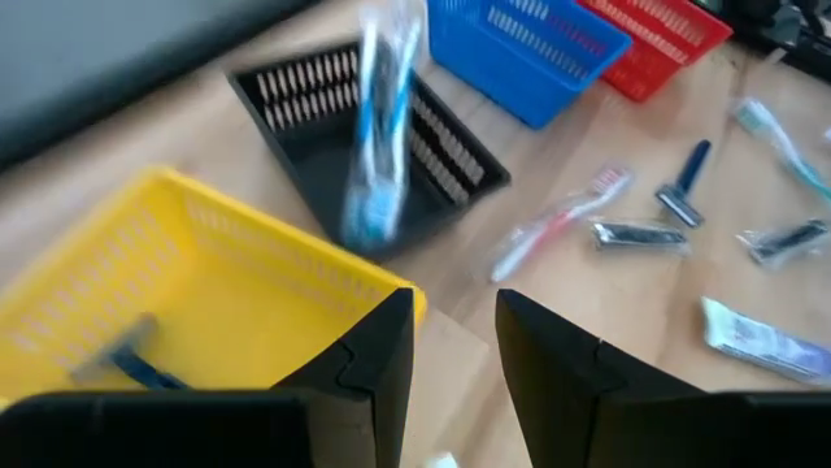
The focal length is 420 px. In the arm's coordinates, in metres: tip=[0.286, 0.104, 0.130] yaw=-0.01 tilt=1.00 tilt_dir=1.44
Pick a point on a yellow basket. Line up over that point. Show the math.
Yellow basket: pixel (157, 286)
Spot straight below the gripper: (392, 428)
Error right in the picture: about -0.133 m
Error up in the picture: about 0.065 m
Picture right, in the arm's axes = (cos(yaw), sin(yaw)) = (cos(-0.01), sin(-0.01)) = (1.000, -0.010)
Picture up, in the arm's axes = (-sin(yaw), cos(yaw)) = (0.010, 1.000)
Move = error right * picture right + error up * picture up = -0.133 * (1.000, -0.010) + 0.065 * (0.010, 1.000) = (-0.132, 0.066) m
New position = tip + move = (0.286, 0.104) + (-0.132, 0.066) = (0.154, 0.170) m
Distance to move = sqrt((-0.132)^2 + 0.066^2) = 0.148 m
Lined up already (within 0.02 m)? 0.148 >= 0.02, so no
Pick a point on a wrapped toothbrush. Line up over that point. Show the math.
Wrapped toothbrush: pixel (383, 118)
Spot straight below the gripper: (392, 428)
Error right in the picture: about -0.020 m
Error up in the picture: about 0.171 m
Picture right, in the arm's axes = (cos(yaw), sin(yaw)) = (cos(-0.01), sin(-0.01)) = (1.000, -0.010)
Picture up, in the arm's axes = (-sin(yaw), cos(yaw)) = (0.010, 1.000)
Move = error right * picture right + error up * picture up = -0.020 * (1.000, -0.010) + 0.171 * (0.010, 1.000) = (-0.018, 0.171) m
New position = tip + move = (0.286, 0.104) + (-0.018, 0.171) = (0.268, 0.275) m
Distance to move = sqrt((-0.018)^2 + 0.171^2) = 0.172 m
Lined up already (within 0.02 m)? 0.172 >= 0.02, so no
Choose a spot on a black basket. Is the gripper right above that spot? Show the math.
Black basket: pixel (314, 174)
Spot straight below the gripper: (392, 428)
Error right in the picture: about -0.062 m
Error up in the picture: about 0.158 m
Picture right, in the arm's axes = (cos(yaw), sin(yaw)) = (cos(-0.01), sin(-0.01)) = (1.000, -0.010)
Picture up, in the arm's axes = (-sin(yaw), cos(yaw)) = (0.010, 1.000)
Move = error right * picture right + error up * picture up = -0.062 * (1.000, -0.010) + 0.158 * (0.010, 1.000) = (-0.060, 0.159) m
New position = tip + move = (0.286, 0.104) + (-0.060, 0.159) = (0.226, 0.263) m
Distance to move = sqrt((-0.060)^2 + 0.159^2) = 0.170 m
Lined up (within 0.02 m)? 0.170 >= 0.02, so no
